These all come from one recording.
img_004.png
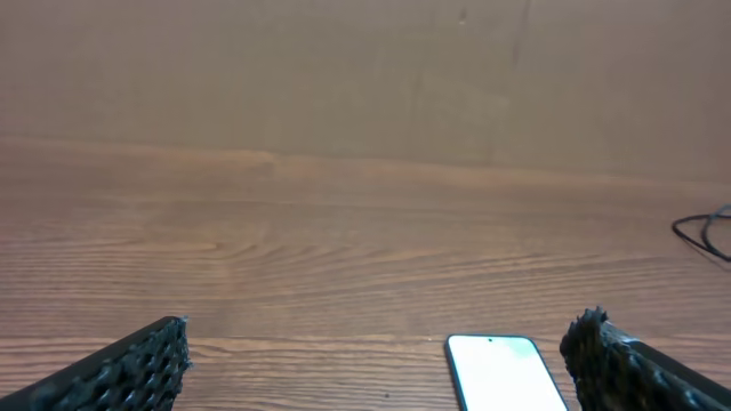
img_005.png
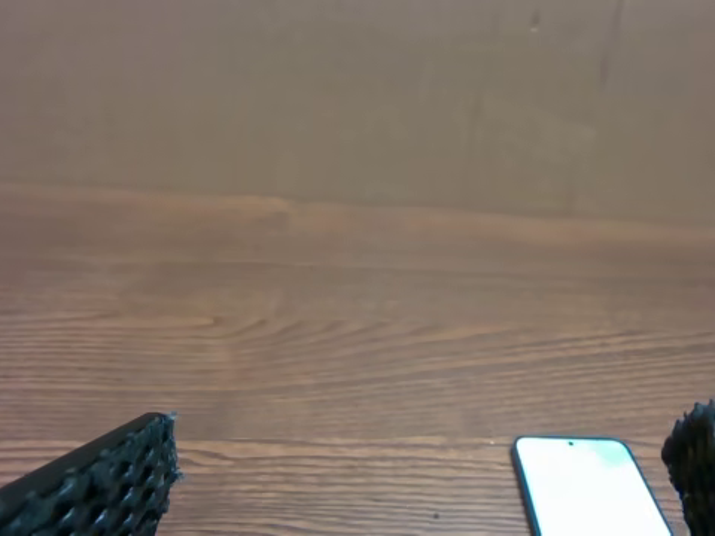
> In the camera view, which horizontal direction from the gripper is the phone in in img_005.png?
right
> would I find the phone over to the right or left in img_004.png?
right
